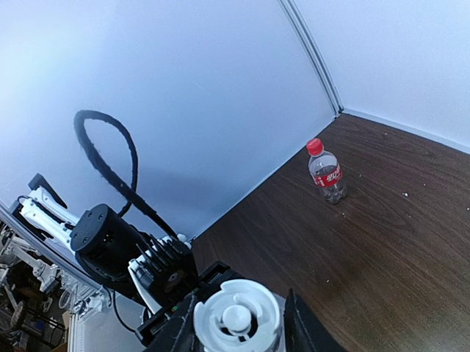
How far left or right should I steer the arm to line up with the bottle?
0.164 m to the right
Would the bottle remain out ahead of the end effector after it moves 0.28 m forward?
Yes
How far would the fingers have to move in a straight line to touch the cap at column 316, row 148?
Approx. 0.399 m
